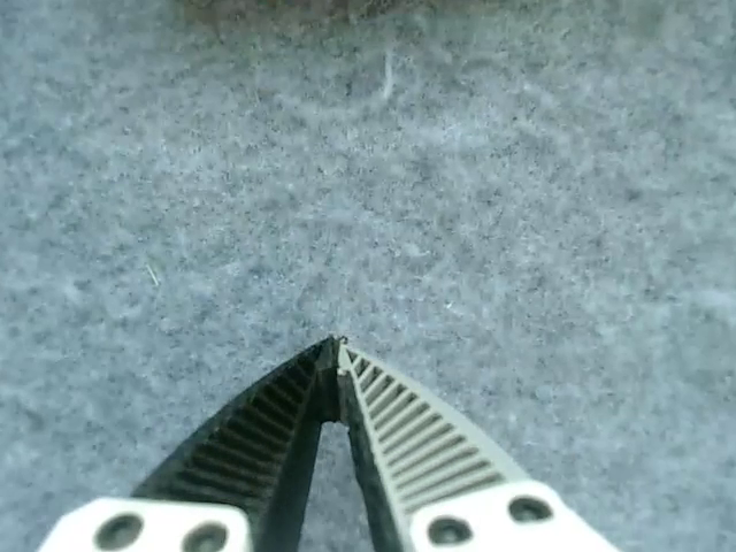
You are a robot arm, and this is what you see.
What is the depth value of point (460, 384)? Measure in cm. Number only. 13.4
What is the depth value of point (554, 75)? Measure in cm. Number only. 14.1
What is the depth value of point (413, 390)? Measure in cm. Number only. 10.7
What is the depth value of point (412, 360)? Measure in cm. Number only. 13.4
